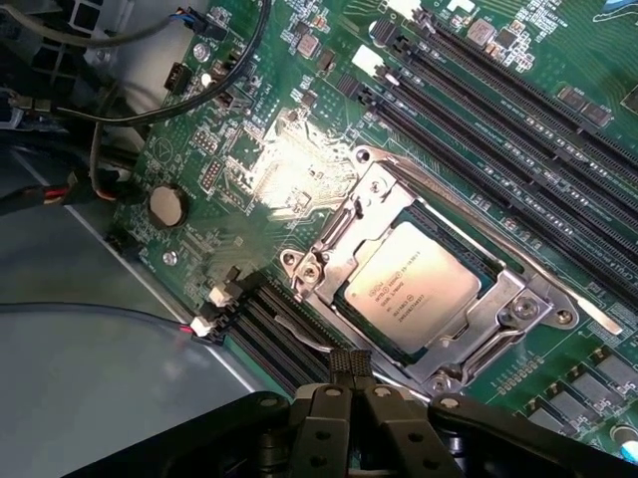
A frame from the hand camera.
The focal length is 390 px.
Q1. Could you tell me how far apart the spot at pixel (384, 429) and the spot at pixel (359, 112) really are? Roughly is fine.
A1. ~0.11 meters.

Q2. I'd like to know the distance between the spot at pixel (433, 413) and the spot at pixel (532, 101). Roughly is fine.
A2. ~0.10 meters.

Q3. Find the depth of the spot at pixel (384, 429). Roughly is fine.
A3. ~0.09 meters.

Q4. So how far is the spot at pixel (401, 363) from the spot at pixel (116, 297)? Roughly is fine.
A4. ~0.14 meters.

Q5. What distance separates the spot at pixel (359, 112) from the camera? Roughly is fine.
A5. ~0.15 meters.

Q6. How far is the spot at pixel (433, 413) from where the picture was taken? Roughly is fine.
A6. ~0.10 meters.

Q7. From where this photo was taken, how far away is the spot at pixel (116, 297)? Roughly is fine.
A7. ~0.19 meters.

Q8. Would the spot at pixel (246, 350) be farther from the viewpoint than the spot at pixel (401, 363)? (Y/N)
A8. Y.

